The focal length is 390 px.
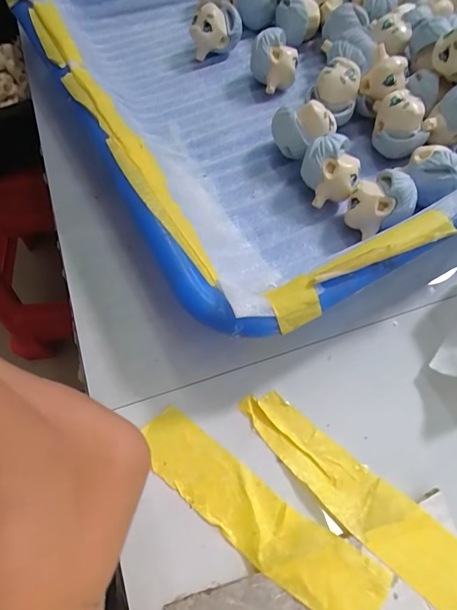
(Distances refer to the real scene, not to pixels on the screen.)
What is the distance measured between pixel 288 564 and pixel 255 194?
14.1cm

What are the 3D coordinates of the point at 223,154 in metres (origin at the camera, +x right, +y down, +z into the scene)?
(-0.002, -0.072, 0.186)

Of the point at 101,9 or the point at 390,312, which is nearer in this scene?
the point at 390,312

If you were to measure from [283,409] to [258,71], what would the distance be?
0.175 m

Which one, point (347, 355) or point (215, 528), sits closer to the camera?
point (215, 528)

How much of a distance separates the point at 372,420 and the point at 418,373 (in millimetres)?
26

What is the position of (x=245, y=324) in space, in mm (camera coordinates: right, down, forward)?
(5, 6, 119)

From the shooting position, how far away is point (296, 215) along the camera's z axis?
0.567ft

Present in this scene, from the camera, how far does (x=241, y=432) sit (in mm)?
133

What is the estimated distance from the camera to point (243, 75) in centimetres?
21.4

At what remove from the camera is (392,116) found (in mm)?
175

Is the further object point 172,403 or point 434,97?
point 434,97

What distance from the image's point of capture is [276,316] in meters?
0.120

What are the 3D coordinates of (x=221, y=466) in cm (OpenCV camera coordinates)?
(-0.2, 5.3, 12.8)

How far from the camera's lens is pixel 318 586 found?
0.110 meters

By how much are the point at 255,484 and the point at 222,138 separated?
0.506 feet

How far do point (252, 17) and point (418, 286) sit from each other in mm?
180

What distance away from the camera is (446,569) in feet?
0.373

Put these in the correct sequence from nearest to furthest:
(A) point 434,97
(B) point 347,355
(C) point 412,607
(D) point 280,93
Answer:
1. (C) point 412,607
2. (B) point 347,355
3. (A) point 434,97
4. (D) point 280,93

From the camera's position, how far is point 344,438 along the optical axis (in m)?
0.133

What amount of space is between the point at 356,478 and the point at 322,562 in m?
0.027

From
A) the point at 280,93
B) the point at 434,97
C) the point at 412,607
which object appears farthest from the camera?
the point at 280,93

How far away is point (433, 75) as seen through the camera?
0.181 metres
